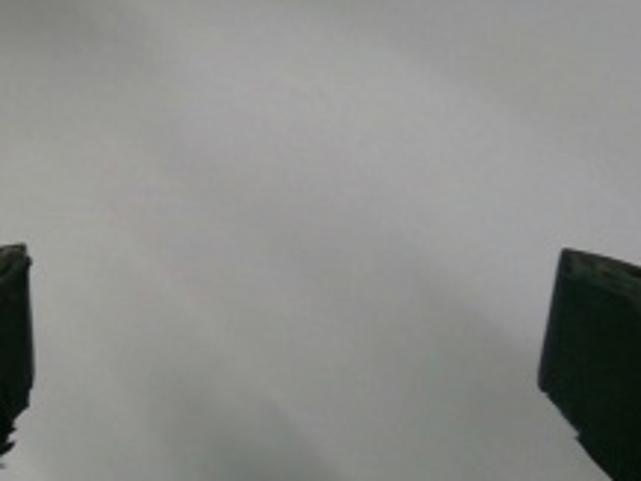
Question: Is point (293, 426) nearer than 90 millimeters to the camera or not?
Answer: No

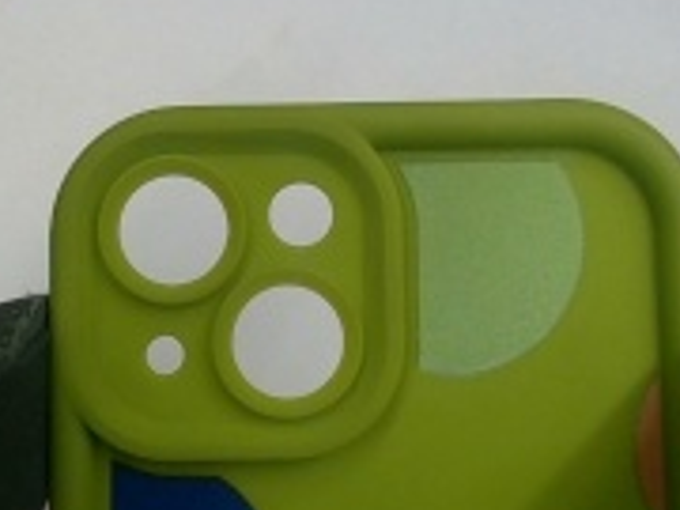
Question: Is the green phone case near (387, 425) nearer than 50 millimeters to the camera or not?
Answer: No

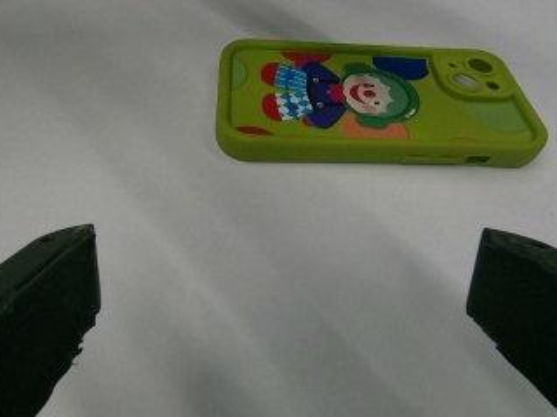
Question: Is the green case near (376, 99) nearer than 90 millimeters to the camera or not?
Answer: No

